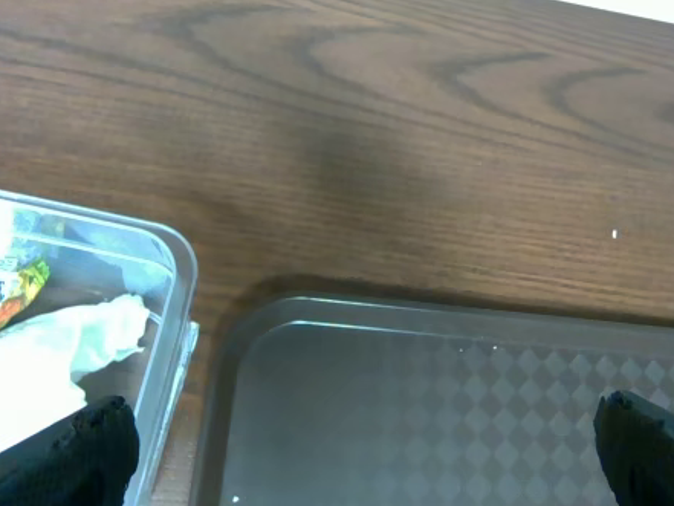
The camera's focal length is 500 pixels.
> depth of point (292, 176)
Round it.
33 cm
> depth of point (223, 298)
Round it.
29 cm
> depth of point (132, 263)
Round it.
23 cm
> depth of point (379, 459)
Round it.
27 cm
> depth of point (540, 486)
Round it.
28 cm
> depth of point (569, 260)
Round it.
33 cm
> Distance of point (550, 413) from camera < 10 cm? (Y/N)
N
